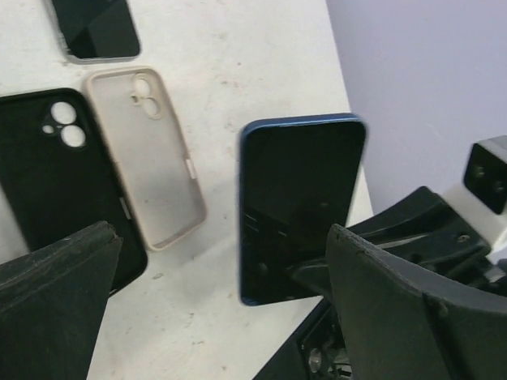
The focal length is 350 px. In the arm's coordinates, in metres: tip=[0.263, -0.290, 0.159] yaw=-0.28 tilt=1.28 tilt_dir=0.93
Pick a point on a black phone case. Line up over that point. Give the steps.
Black phone case: at (57, 177)
Spot straight below the gripper: (63, 243)
Gap right in the picture ≈ -0.011 m
Gap up in the picture ≈ 0.045 m
Picture right, in the arm's axes = (cos(yaw), sin(yaw)) = (cos(-0.28), sin(-0.28)) = (0.961, -0.276)
Picture up, in the arm's axes = (-sin(yaw), cos(yaw)) = (0.276, 0.961)
Move = gap right × picture right + gap up × picture up = -0.011 × (0.961, -0.276) + 0.045 × (0.276, 0.961) = (0.002, 0.046) m
Goal = tip + move = (0.263, -0.290) + (0.002, 0.046) = (0.265, -0.244) m
Length of the move = √(0.002² + 0.046²) = 0.046 m
Lined up before the move (within 0.02 m)? 0.046 ≥ 0.02, so no
